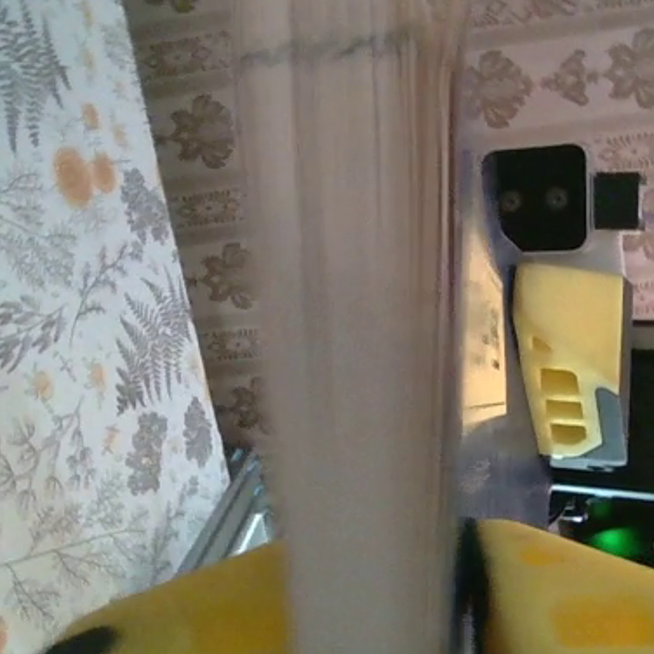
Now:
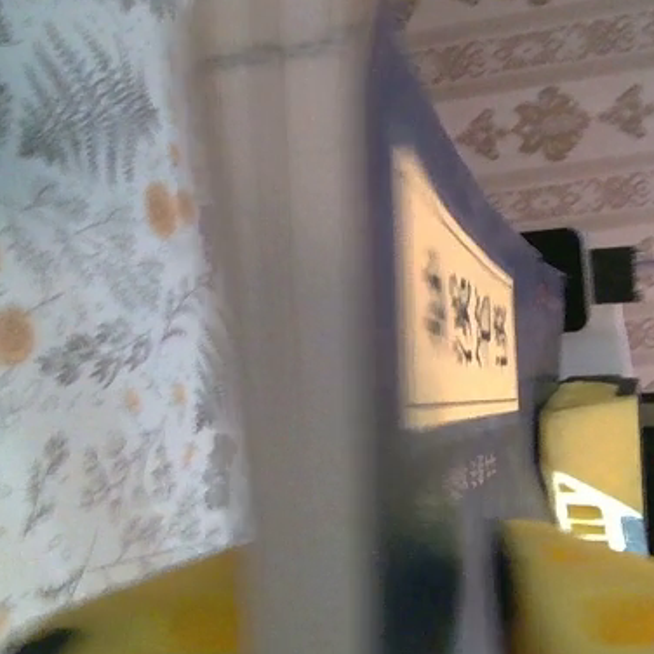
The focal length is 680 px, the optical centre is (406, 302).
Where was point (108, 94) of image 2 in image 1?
[7, 49]
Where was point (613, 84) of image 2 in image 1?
[556, 48]
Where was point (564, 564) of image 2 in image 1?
on the gripper
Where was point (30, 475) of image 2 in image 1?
out of view
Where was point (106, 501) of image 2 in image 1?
[13, 494]
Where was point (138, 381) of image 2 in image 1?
[49, 363]
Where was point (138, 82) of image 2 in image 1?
[43, 35]
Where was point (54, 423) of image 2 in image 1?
out of view
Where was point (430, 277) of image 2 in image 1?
moved
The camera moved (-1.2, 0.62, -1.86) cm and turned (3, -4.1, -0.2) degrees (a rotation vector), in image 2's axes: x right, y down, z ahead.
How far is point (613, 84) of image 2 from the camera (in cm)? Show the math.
In image 1: (556, 48)
Lens distortion: small
With the camera's turn undone = (556, 48) rotated by (-3, 4.1, 0.2) degrees = (606, 84)
Parallax in x = 606 - 613 = -7 px, too small to triangulate
Depth ≈ 62.0 cm
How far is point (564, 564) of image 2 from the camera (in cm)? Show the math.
In image 1: it moves with the camera, so can't triangulate
Depth ≈ 7.6 cm
